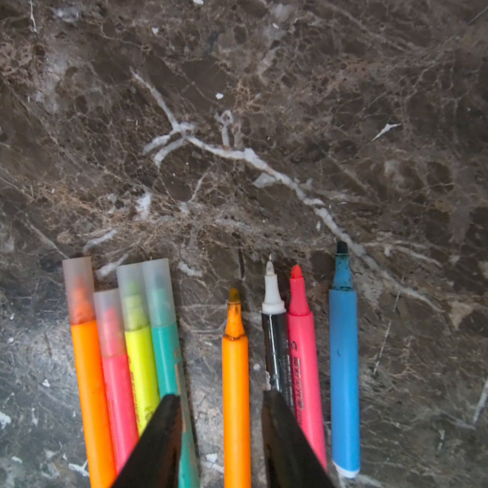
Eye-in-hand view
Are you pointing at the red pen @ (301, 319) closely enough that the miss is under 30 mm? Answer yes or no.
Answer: No
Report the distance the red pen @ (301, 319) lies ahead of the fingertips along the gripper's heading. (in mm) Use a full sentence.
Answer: Measured along the approach axis, the fingertips are short of the red pen @ (301, 319) by 66 mm.
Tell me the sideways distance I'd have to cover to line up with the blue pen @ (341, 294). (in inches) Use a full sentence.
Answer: Measured left/right from the fingertips, the blue pen @ (341, 294) sits 2.6 in right.
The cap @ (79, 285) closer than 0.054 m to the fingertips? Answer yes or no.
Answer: No
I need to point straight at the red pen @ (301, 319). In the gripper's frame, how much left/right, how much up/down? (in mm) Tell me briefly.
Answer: Shift 44 mm right and 20 mm down.
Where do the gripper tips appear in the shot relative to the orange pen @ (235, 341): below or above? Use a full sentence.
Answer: The gripper tips appear below the orange pen @ (235, 341) in the shot.
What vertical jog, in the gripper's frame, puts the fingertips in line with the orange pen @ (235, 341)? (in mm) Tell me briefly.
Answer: It's 31 mm down.
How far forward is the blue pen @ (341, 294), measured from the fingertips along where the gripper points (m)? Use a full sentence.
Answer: To be level with the blue pen @ (341, 294), the gripper must still advance 0.071 m.
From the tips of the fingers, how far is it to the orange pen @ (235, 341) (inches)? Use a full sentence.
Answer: Measured at the fingertips, my distance to the orange pen @ (235, 341) is 2.7 in.
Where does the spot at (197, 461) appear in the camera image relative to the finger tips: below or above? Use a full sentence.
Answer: In the camera image, the spot at (197, 461) is below the finger tips.
